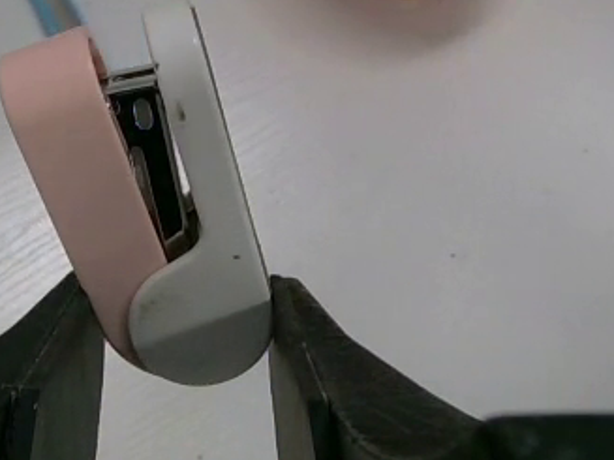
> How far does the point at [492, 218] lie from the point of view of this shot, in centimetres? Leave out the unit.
39.9
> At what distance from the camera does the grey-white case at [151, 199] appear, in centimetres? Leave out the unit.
12.2
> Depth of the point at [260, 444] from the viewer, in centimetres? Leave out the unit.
31.7
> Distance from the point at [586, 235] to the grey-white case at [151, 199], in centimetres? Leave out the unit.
34.2
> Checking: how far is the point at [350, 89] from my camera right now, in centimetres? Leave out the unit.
40.0
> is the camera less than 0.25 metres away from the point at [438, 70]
Nope.
